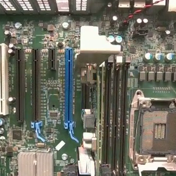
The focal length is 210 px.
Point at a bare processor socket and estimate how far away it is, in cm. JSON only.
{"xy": [160, 130], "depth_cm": 26.6}
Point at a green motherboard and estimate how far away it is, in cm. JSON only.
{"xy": [38, 33], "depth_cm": 25.9}
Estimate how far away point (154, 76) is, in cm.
25.8
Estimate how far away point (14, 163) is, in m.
0.27
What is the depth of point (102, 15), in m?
0.26
